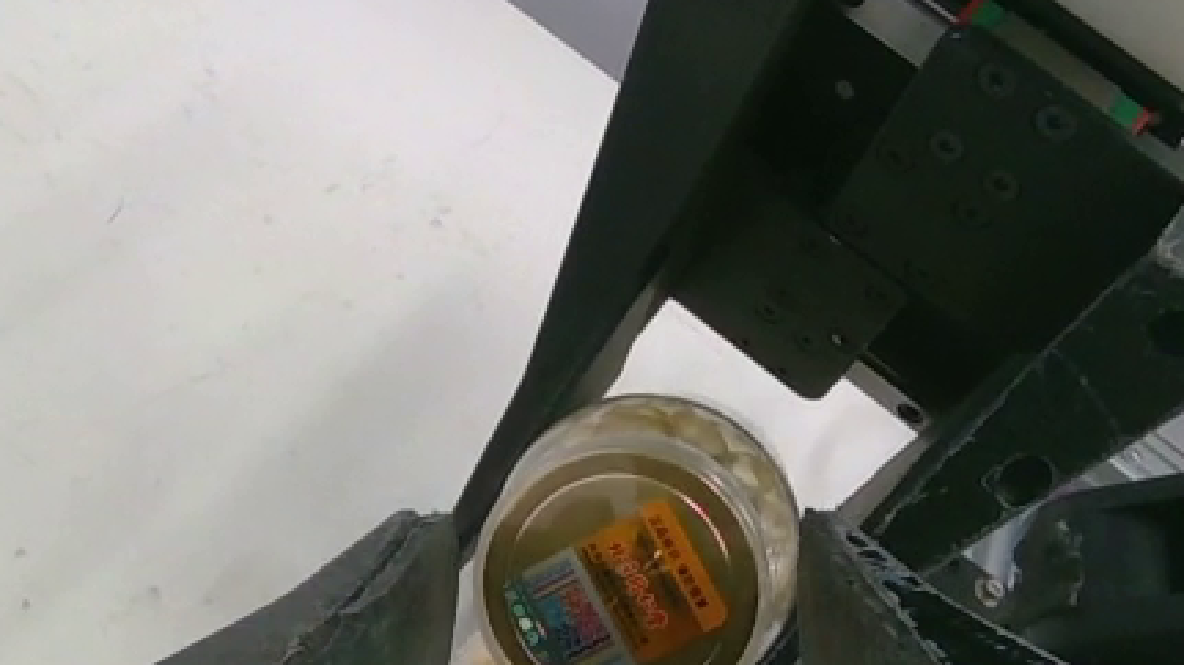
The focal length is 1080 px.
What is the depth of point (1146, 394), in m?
0.15
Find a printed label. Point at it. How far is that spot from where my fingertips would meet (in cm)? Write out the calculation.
Where the fingertips would meet: at (622, 534), depth ≈ 14.9 cm
Printed label: at (616, 600), depth ≈ 14.2 cm
Forward = object depth - fingertip depth = 14.2 - 14.9 = -0.7 cm
Right of the fingertips ≈ -0.1 cm
Down from the fingertips ≈ 0.8 cm
Straight-line distance = √(forward² + right² + down²) = √((-0.7)² + (-0.1)² + 0.8²) = 1.1 cm
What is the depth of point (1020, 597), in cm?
36.5
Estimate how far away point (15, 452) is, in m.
0.34
